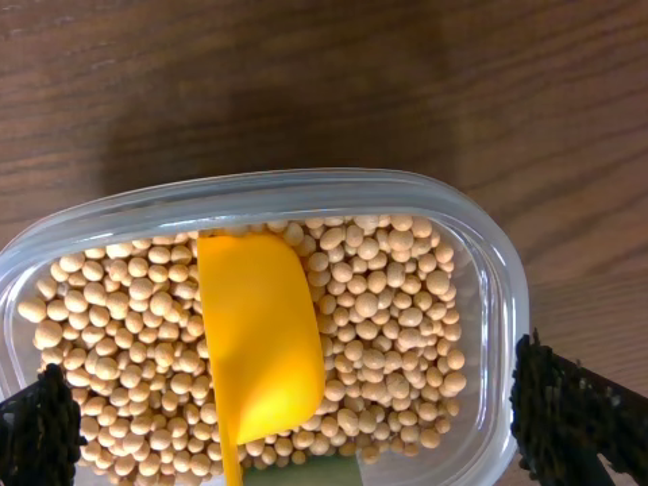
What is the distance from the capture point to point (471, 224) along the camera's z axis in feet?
0.400

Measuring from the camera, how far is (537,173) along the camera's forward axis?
195 millimetres

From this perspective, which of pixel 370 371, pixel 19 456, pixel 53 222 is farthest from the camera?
pixel 370 371

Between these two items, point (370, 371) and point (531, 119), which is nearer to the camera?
point (370, 371)

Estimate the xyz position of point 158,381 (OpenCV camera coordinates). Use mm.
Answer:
(-56, 47, 144)

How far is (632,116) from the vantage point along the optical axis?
19.3 cm

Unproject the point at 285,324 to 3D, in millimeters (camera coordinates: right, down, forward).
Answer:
(-11, 24, 128)

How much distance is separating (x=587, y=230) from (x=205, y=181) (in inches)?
6.90

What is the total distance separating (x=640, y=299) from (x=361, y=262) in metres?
0.162

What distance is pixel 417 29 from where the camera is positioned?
0.562ft

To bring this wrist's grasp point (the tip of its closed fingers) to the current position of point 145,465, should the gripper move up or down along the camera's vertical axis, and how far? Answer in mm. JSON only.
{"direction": "down", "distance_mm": 43}

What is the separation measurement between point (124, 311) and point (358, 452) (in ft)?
0.323

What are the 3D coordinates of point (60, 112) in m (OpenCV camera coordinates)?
(-0.104, -0.052, 0.162)

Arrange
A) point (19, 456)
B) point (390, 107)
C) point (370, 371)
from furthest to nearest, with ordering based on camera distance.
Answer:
point (390, 107)
point (370, 371)
point (19, 456)

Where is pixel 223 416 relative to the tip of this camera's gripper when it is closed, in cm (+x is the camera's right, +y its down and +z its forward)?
(-1.9, 1.6, 2.9)

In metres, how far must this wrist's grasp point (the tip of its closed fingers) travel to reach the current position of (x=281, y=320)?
0.035

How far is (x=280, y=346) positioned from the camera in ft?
0.417

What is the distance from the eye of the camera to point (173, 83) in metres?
0.165

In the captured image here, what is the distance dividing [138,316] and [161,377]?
24mm

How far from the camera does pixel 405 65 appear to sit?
0.175 metres

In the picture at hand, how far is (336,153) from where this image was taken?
0.182 metres

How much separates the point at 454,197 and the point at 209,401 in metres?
0.106

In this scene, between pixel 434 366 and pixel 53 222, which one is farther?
pixel 434 366

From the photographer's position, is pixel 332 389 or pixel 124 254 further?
pixel 332 389

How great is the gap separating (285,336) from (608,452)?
3.11 inches

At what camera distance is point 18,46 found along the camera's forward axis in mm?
153

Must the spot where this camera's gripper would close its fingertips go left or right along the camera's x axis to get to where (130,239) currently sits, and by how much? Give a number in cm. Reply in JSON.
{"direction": "left", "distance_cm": 4.2}
